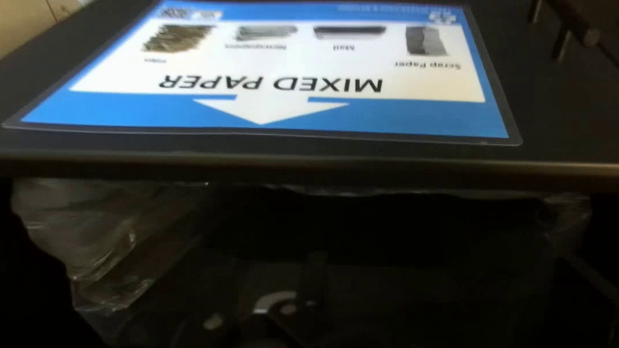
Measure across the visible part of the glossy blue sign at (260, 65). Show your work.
True span ≈ 28.5 cm
Endpoints: (93, 60), (491, 73)
Span in the image = √((491 − 93)² + (73 − 60)²) = 398 px
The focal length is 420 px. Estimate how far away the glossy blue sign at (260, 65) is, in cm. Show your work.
Depth = focal length × true span ÷ span in the image = 420 × 28.5 ÷ 398 = 30.1 cm
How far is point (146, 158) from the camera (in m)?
0.228
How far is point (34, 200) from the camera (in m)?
0.273
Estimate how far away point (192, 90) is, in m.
0.272
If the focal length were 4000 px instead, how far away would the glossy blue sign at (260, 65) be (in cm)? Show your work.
Depth = focal length × true span ÷ span in the image = 4000 × 28.5 ÷ 398 = 286.4 cm
